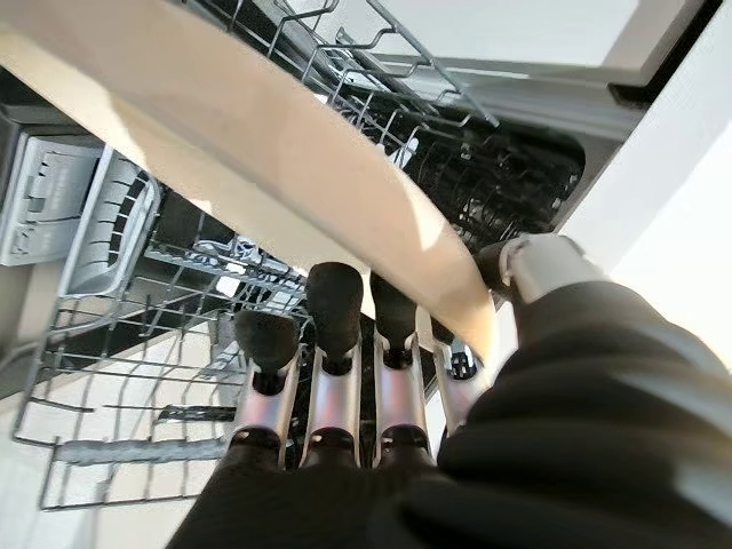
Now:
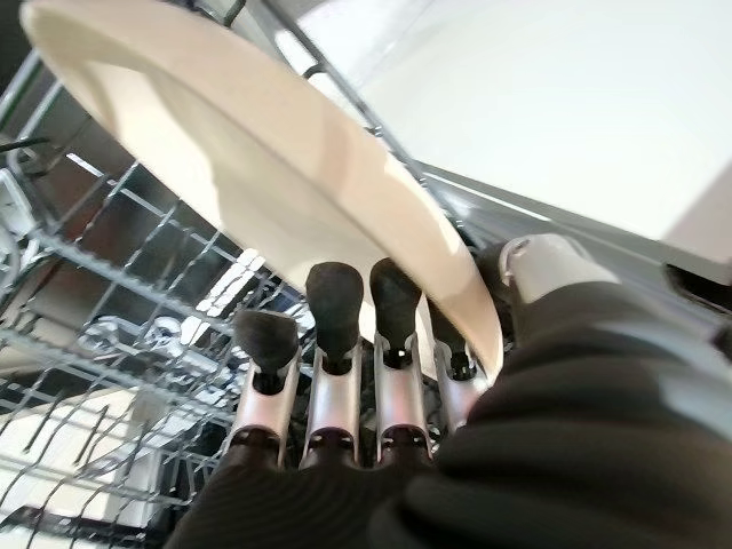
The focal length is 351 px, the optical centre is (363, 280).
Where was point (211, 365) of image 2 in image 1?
[283, 267]
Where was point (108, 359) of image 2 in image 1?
[212, 273]
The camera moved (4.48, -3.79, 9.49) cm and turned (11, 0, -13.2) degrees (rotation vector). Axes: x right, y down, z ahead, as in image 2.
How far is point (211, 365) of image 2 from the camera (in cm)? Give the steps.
Match in image 1: (283, 267)
Lens distortion: small
Corrected for the turn = (283, 267) rotated by (-11, 0, 13.2) degrees = (280, 316)
Shift in x = 280 − 211 = 69 px
Pixels from centre = 280 − 363 = -83 px
Depth = (focal length × move right − pixels from centre × move ahead) / shift = (351 × 4.48 − (-83) × 9.49) / 69 = (1572.48 − (-787.67)) / 69 = 2360.15 / 69 = 34.2 cm
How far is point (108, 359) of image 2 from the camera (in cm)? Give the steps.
Match in image 1: (212, 273)
Lens distortion: small
Corrected for the turn = (212, 273) rotated by (-11, 0, 13.2) degrees = (209, 306)
Shift in x = 209 − 108 = 101 px
Pixels from centre = 209 − 363 = -154 px
Depth = (focal length × move right − pixels from centre × move ahead) / shift = (351 × 4.48 − (-154) × 9.49) / 101 = (1572.48 − (-1461.46)) / 101 = 3033.94 / 101 = 30.0 cm
